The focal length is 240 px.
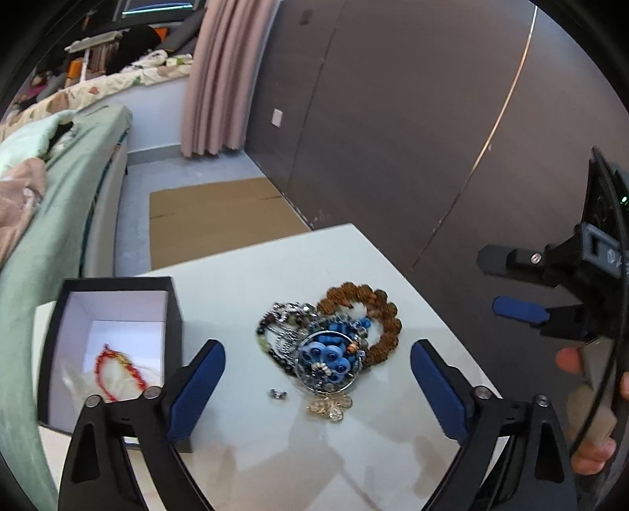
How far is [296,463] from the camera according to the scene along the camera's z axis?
13.6 cm

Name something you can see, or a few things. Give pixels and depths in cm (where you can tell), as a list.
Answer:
- box (173, 315): 15.0 cm
- jewelry (326, 346): 16.9 cm
- brown bracelet (377, 315)

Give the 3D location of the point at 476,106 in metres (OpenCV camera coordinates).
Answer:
(0.387, -0.403, 0.380)

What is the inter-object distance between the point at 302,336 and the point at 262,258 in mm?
111

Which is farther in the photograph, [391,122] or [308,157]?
[308,157]

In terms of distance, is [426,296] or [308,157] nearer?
[426,296]

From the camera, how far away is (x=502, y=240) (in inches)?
17.38

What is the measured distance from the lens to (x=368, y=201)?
2.517ft

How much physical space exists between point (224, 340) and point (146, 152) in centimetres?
162.8

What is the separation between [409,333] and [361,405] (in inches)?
3.96

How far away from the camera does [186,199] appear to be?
1.02 meters

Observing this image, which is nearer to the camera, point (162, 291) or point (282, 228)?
point (162, 291)

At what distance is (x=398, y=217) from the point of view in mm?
687

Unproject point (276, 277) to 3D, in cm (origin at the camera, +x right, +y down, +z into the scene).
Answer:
(-4.2, 0.4, 25.4)

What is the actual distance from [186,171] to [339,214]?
3.245 ft

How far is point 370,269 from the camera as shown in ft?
0.98

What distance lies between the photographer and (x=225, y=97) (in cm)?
106.9

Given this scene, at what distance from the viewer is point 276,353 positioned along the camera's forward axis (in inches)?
7.74
